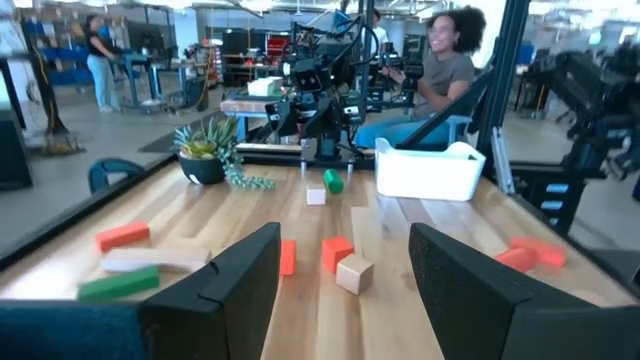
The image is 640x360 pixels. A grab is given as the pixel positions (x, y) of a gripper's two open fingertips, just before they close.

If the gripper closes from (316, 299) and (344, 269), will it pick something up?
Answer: No

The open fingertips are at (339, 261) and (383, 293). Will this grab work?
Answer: No

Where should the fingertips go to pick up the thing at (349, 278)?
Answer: [[344, 300], [376, 267]]

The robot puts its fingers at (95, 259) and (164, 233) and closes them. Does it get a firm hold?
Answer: No

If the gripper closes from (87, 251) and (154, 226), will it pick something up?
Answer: Yes

